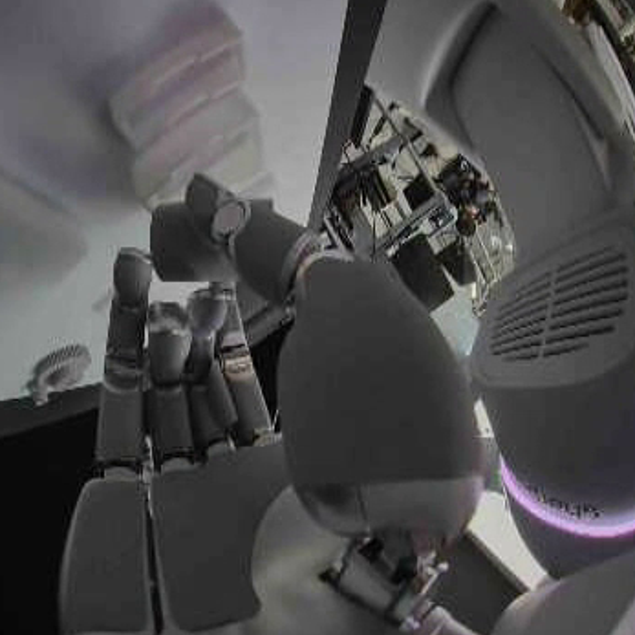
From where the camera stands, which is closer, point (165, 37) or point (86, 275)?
point (165, 37)

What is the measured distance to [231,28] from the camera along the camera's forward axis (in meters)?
0.064

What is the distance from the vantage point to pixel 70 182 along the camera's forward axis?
0.063 meters

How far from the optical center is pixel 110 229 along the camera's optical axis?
10.2 cm

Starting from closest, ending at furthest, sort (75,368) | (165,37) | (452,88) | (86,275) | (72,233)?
(165,37), (72,233), (86,275), (75,368), (452,88)

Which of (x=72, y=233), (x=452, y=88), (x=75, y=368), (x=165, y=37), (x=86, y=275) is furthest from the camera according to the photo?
(x=452, y=88)

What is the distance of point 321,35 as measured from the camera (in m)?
0.093

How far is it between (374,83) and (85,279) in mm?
337

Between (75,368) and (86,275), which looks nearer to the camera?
(86,275)

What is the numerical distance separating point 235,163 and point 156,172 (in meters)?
0.050

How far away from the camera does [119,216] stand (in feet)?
0.332

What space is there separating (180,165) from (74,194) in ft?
0.181

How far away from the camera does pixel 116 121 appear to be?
59mm

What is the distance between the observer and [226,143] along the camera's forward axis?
113mm

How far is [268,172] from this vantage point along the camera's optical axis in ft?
0.552

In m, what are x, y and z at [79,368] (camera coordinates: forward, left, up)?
(0.166, 0.231, -0.046)

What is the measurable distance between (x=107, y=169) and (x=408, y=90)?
301 millimetres

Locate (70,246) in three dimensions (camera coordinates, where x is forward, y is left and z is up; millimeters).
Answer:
(86, 131, 30)

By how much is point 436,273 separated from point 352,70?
1.182 meters

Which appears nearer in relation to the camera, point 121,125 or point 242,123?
point 121,125

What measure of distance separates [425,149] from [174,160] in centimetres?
285.2

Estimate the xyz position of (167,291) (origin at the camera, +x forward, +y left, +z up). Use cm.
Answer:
(20.1, 14.0, 1.8)

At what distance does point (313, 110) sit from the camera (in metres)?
0.141
